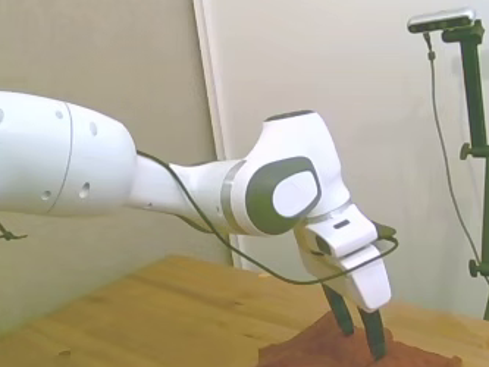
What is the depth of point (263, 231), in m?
0.67
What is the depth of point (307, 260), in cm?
86.4
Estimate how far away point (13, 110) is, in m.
0.48
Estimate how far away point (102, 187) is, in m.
0.52
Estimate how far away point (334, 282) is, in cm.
78.8
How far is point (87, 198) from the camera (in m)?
0.52
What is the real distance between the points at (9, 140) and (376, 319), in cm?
50.4
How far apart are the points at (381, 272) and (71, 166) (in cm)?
38.8
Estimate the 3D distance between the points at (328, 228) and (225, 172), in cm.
14.6
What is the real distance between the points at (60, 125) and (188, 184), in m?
0.25
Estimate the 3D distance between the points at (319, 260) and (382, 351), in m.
0.15
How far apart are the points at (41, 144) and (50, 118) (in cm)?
2.7
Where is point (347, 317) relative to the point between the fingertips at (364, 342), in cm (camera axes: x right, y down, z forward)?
-2.0, -2.9, 3.1
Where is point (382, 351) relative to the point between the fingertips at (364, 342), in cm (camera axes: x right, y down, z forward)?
1.5, 0.0, -4.7
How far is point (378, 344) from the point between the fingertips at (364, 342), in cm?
5.6
